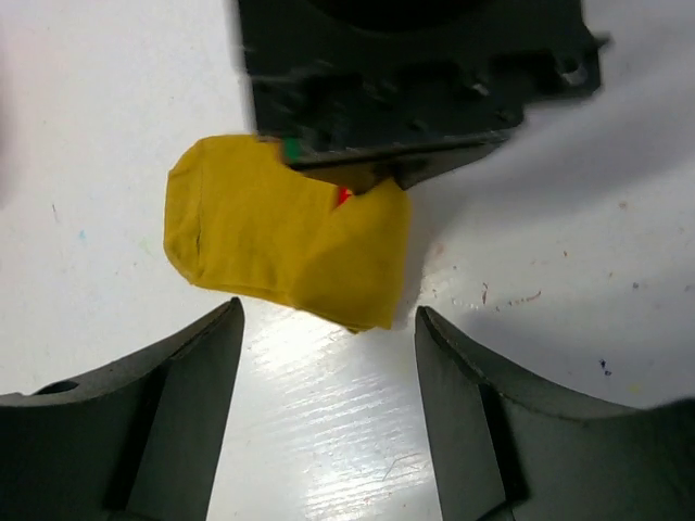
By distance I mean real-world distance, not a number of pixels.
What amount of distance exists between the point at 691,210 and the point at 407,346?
0.12 metres

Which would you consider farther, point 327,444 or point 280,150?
point 327,444

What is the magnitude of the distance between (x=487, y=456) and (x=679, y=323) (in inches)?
5.13

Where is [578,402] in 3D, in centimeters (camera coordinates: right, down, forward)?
(3.8, 2.3, 6.9)

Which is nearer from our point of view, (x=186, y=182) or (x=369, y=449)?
(x=369, y=449)

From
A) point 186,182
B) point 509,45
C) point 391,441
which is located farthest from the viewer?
point 186,182

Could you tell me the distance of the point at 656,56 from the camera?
0.17 metres

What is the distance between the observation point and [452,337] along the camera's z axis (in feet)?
0.36

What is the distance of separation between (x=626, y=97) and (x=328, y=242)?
135mm

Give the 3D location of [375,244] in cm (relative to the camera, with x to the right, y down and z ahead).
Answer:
(1.2, -0.7, 17.1)

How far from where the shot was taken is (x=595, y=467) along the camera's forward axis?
1.88 inches

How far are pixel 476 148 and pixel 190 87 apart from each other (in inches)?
8.33

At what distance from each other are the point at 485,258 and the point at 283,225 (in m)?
0.10

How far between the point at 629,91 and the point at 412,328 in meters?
0.13

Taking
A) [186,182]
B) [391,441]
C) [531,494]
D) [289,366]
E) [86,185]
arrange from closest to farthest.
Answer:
[531,494]
[391,441]
[289,366]
[186,182]
[86,185]

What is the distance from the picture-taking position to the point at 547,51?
9.3cm

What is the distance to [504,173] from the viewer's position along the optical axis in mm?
186

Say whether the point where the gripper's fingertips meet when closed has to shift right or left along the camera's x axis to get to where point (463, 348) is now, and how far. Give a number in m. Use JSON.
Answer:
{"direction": "right", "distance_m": 0.034}

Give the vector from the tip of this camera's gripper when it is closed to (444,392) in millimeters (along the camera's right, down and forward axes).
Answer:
(31, 15, -44)

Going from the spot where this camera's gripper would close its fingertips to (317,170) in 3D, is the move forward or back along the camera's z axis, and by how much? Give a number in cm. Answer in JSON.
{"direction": "back", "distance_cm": 3.5}

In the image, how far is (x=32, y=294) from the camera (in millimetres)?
292

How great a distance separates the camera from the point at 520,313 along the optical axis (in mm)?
177

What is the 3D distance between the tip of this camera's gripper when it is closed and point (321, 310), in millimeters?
27

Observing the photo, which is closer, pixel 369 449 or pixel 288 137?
pixel 288 137

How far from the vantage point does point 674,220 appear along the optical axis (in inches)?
6.33

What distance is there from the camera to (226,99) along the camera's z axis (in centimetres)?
24.7

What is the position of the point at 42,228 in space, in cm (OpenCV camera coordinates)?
(-21.2, -2.4, 29.4)
